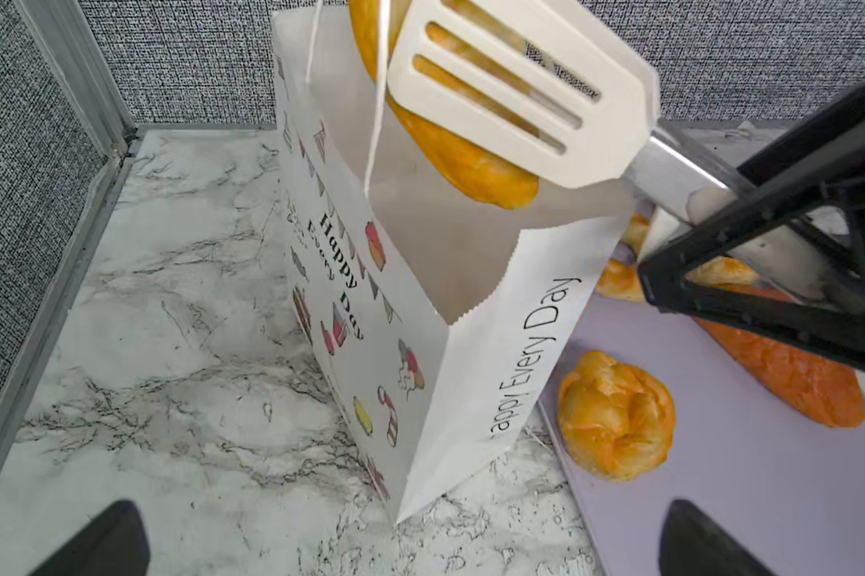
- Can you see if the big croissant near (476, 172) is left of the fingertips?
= no
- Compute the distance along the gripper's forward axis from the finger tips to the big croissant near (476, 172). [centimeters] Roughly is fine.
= 13
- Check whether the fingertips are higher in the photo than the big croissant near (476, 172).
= no
